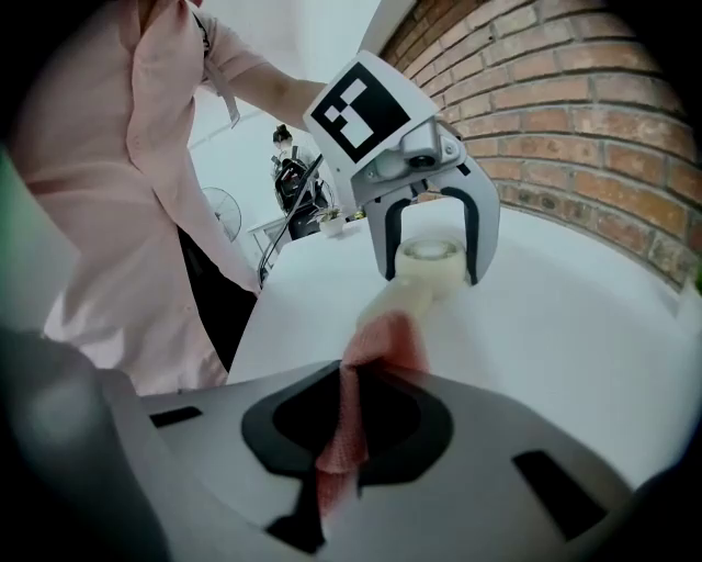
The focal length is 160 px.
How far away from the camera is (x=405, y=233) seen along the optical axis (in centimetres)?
32.6

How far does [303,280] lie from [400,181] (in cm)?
19.5

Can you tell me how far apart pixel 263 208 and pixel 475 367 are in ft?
7.49

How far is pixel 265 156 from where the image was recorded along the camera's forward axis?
5.088 ft

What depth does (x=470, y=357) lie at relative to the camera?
9.8cm

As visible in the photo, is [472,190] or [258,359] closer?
[472,190]

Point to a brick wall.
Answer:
(572, 120)

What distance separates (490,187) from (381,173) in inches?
3.52

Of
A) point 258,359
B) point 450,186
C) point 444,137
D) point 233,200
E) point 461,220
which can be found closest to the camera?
point 444,137

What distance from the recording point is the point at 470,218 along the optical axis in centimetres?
12.0

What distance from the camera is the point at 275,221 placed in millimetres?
1694

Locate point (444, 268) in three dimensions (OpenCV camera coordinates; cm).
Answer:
(8.2, -0.7, 13.4)

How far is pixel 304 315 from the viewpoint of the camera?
18.3 cm

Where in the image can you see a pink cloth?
[370,349]

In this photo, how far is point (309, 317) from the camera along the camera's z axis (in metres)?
0.18

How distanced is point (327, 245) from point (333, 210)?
103 millimetres

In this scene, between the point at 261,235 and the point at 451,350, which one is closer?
the point at 451,350

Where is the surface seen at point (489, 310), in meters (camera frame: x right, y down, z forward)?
(0.127, 0.031, 0.124)

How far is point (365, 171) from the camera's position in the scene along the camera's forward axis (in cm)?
13.3
